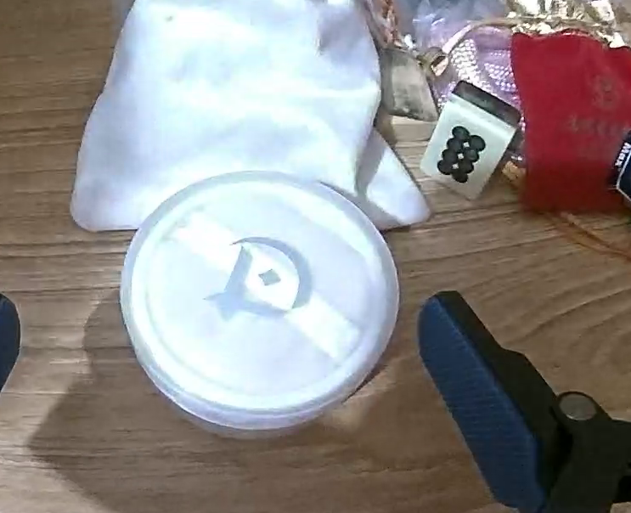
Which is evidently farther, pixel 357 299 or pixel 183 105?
pixel 183 105

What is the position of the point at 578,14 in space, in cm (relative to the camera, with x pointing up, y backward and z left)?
(9.2, -18.1, -11.4)

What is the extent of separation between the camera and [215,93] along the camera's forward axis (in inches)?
5.64

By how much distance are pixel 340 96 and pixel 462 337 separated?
0.088m

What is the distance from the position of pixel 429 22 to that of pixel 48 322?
0.180 metres

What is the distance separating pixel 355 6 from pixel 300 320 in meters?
0.109

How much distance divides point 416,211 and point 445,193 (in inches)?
0.76

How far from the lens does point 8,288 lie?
135 mm

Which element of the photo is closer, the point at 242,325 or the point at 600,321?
the point at 242,325

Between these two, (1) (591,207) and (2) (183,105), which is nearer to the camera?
(2) (183,105)

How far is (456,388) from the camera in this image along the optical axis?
0.331ft

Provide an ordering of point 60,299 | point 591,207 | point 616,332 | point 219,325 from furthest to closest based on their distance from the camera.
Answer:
point 591,207
point 616,332
point 60,299
point 219,325

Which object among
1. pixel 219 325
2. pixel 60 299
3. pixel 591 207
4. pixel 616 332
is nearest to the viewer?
pixel 219 325

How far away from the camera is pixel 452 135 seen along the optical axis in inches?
6.43

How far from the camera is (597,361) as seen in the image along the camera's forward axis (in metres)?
0.153

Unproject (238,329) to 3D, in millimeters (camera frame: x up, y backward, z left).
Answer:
(-16, -112, 16)

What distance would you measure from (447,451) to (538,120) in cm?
11.2

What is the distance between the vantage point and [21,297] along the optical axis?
13.5 cm

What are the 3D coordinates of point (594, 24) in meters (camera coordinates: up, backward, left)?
(0.088, -0.182, -0.123)

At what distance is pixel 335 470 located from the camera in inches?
5.00

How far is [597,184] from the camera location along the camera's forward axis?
0.175m

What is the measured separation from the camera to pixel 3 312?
93mm

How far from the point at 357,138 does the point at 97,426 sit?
0.361 feet
